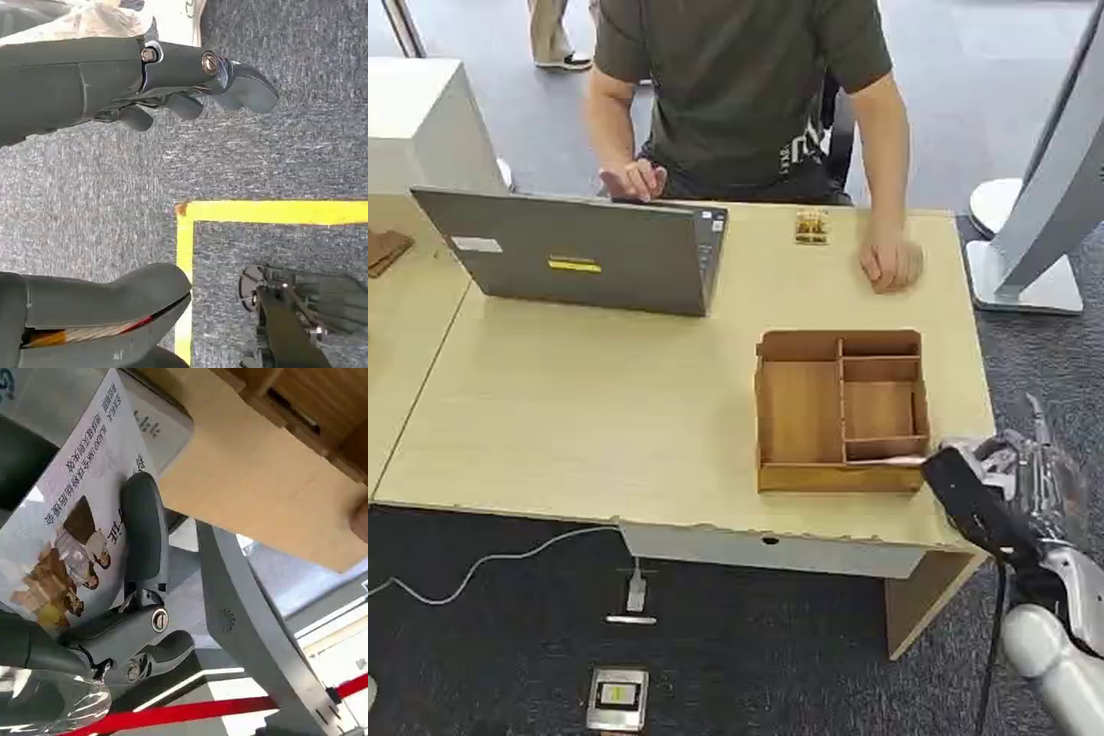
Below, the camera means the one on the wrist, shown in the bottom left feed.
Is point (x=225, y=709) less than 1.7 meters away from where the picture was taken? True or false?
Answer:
true
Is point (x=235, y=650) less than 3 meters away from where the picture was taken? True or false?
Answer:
true
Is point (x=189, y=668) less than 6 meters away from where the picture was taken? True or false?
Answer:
true
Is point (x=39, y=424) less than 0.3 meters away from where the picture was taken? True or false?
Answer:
true
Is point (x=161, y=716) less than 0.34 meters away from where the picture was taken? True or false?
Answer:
false
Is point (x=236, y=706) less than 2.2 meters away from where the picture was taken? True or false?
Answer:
true
